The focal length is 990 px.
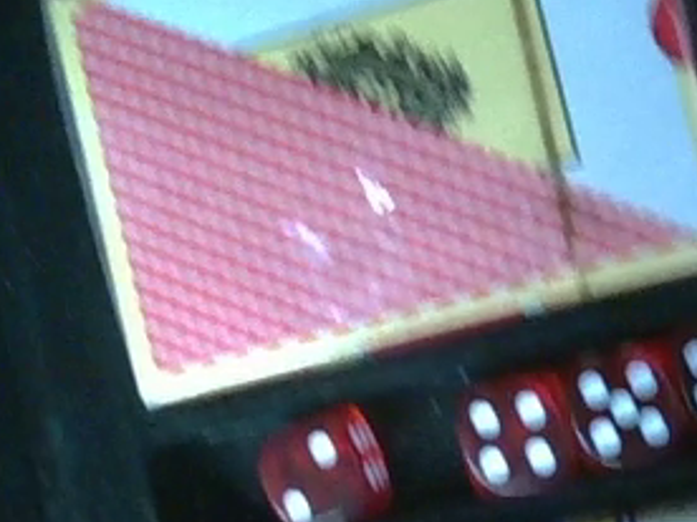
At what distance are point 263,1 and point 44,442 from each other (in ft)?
0.28

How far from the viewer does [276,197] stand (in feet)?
0.48

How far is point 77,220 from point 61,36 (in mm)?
33

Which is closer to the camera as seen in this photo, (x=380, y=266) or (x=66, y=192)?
(x=380, y=266)

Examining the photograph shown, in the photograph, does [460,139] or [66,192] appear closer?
[460,139]

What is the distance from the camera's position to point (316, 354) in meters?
0.14

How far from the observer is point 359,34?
14.4cm

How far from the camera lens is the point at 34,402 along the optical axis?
6.91 inches

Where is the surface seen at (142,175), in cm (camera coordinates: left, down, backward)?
(3.0, -1.2, -15.2)

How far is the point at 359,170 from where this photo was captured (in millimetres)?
143

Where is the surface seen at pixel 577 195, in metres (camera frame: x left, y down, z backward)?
(-0.032, -0.009, -0.136)

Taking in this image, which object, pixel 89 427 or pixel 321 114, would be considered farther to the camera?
pixel 89 427

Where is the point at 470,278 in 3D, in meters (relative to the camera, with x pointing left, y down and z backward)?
(-0.017, 0.003, -0.139)

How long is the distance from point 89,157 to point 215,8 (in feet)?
0.10

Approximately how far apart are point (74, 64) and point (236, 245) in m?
0.04

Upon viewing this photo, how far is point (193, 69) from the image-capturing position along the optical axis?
0.15 m

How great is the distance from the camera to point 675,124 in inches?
5.24

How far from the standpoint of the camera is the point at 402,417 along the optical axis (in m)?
0.15

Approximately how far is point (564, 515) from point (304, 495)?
3.9 centimetres

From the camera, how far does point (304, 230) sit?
5.71 inches

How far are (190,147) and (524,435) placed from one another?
0.07 meters
